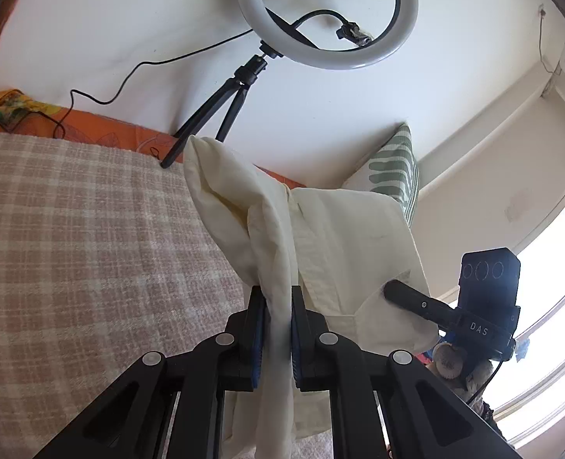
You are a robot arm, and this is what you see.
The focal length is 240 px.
**Question:** How far away does point [472, 315] sit from the point where this was shot?
(A) 3.4 inches
(B) 5.4 inches
**Answer:** (B)

**Question:** How far away does point [188, 242] sit from the point where this was shot?
(A) 10.5 inches
(B) 18.9 inches
**Answer:** (A)

**Question:** How far away does point [79, 280] sit from the point where this was shot?
(A) 10.6 inches
(B) 5.6 inches
(C) 1.6 inches
(D) 3.0 inches
**Answer:** (B)

